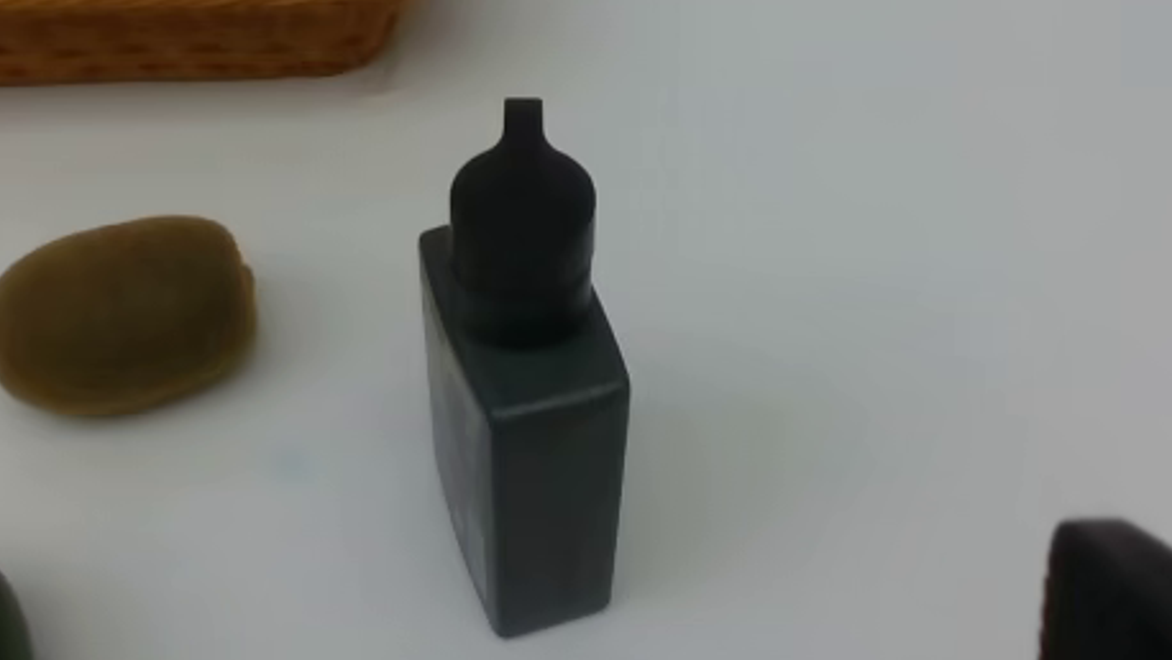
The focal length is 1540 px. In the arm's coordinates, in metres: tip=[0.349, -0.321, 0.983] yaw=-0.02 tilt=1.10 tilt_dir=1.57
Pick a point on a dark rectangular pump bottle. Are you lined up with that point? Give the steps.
Dark rectangular pump bottle: pixel (523, 415)
Spot straight below the gripper: below the image
Gap right in the image ≈ 0.002 m
Gap up in the image ≈ 0.129 m
Image right, in the arm's axes = (cos(yaw), sin(yaw)) = (cos(-0.02), sin(-0.02)) = (1.000, -0.020)
Image up, in the arm's axes = (-sin(yaw), cos(yaw)) = (0.020, 1.000)
Move = gap right · image right + gap up · image up = 0.002 · (1.000, -0.020) + 0.129 · (0.020, 1.000) = (0.005, 0.129) m
Target = tip + move = (0.349, -0.321) + (0.005, 0.129) = (0.354, -0.192) m
Length of the move = √(0.005² + 0.129²) = 0.129 m
Lined up (within 0.02 m)? 0.129 ≥ 0.02, so no
